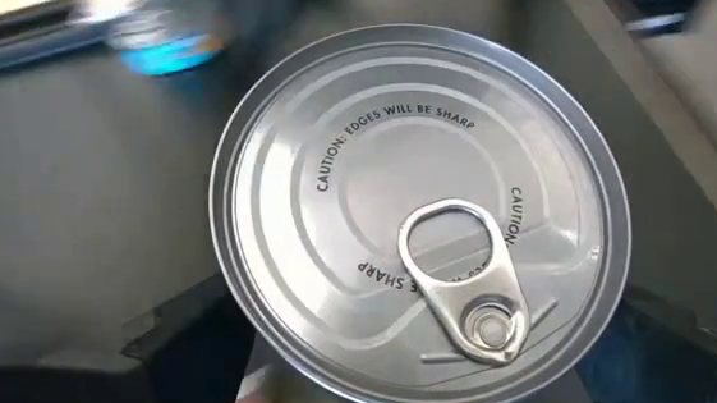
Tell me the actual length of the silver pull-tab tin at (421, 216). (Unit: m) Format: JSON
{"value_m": 0.032}
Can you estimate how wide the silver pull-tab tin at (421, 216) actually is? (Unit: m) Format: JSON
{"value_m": 0.018}
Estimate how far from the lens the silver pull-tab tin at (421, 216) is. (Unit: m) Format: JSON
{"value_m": 0.081}
